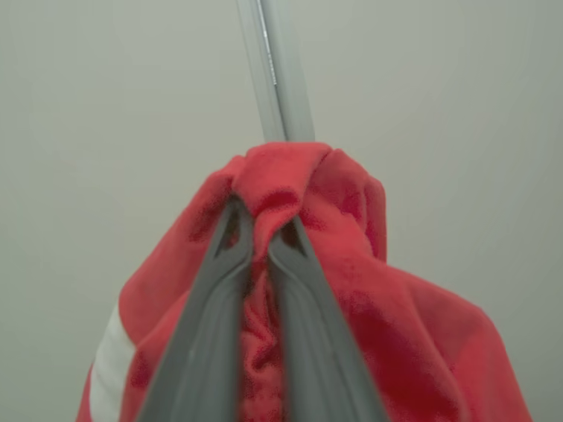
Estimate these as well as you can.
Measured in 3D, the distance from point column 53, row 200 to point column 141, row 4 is 24.6 cm.
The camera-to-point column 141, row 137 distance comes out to 40.7 cm.
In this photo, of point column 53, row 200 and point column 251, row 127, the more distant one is point column 251, row 127.
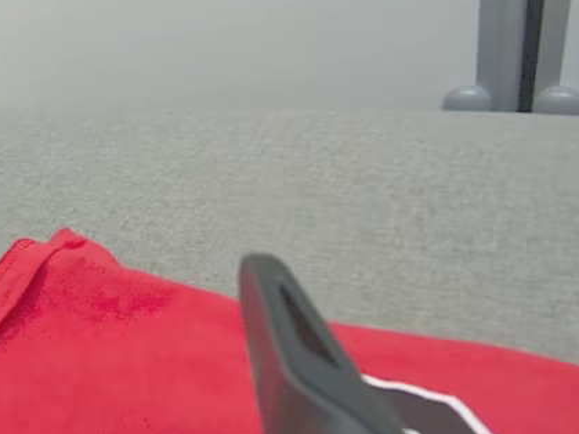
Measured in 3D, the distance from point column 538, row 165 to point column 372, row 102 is 37.7 cm.
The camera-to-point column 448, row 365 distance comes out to 19.0 cm.
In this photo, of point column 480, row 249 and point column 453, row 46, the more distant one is point column 453, row 46.
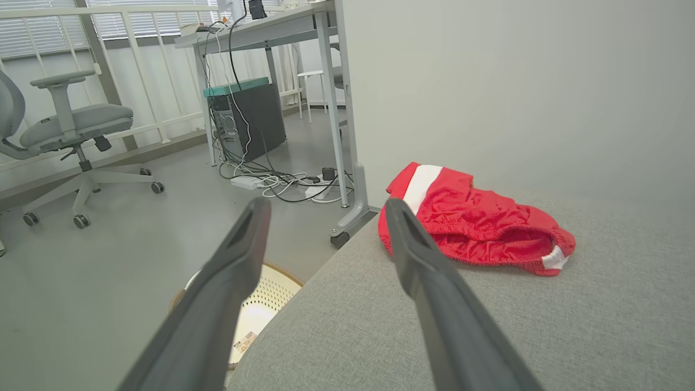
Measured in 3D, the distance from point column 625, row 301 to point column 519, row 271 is 8.8 cm.
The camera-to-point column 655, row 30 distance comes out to 52.0 cm.
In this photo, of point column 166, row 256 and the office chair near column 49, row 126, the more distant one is the office chair near column 49, row 126.
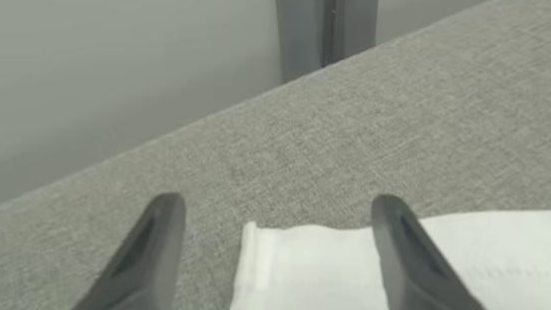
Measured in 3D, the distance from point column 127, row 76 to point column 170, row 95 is 4.6 cm.
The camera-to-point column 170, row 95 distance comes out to 47.2 cm.
